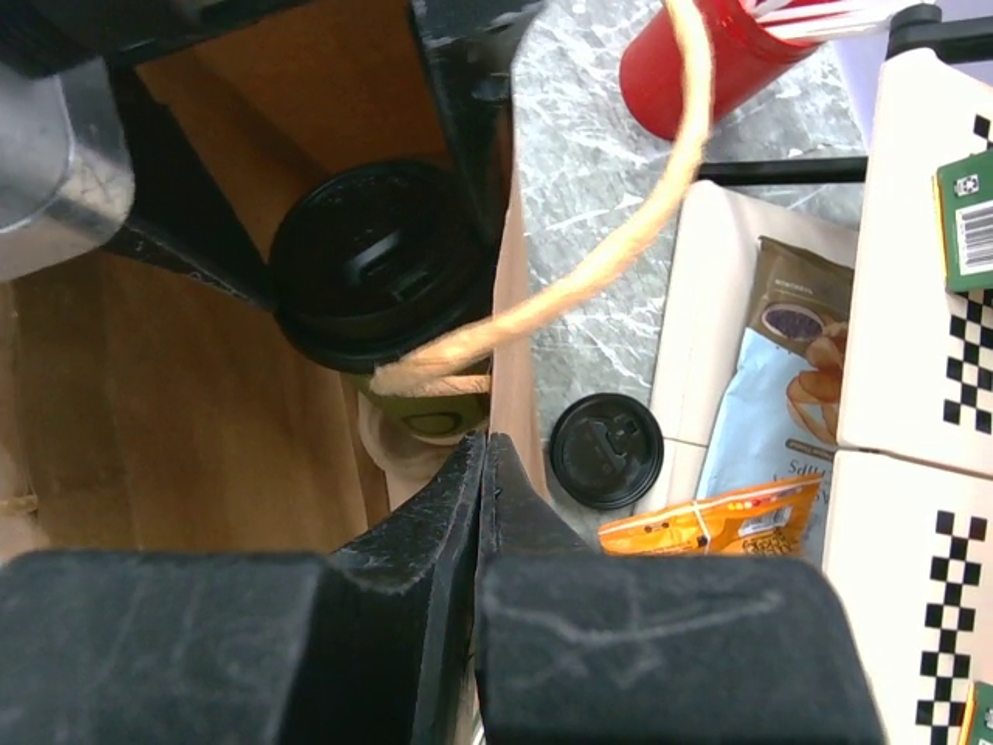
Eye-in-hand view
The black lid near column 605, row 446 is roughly 91 mm across.
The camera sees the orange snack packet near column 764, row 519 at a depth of 464 mm.
